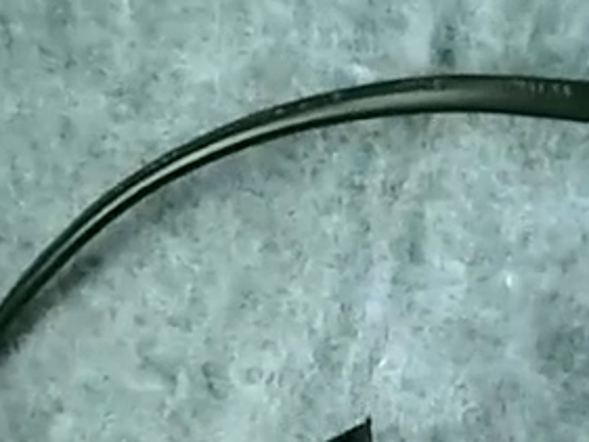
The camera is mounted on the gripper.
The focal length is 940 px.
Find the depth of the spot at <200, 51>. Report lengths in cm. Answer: about 14.9 centimetres
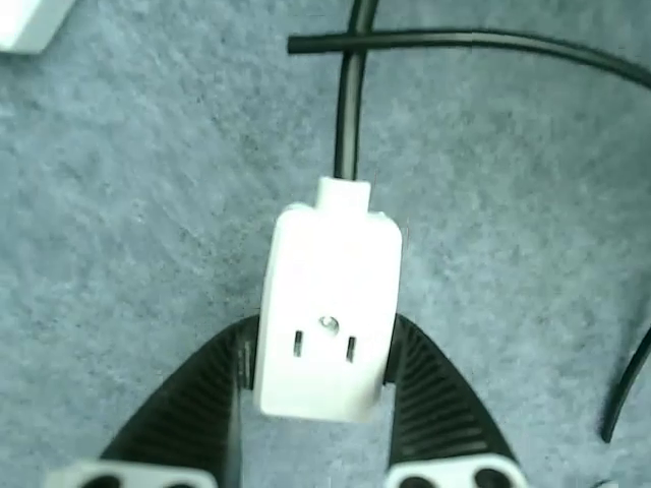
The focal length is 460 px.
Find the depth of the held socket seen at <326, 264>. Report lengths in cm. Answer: about 11.1 centimetres
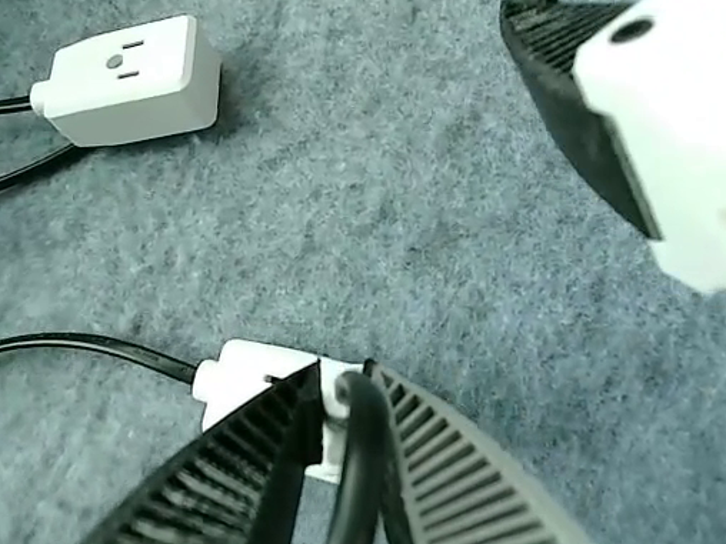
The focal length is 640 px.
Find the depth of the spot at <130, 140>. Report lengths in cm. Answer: about 20.1 centimetres
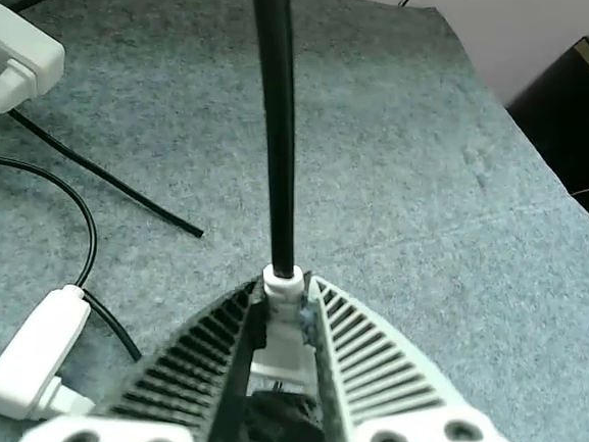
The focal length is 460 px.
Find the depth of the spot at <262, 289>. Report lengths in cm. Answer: about 12.6 centimetres
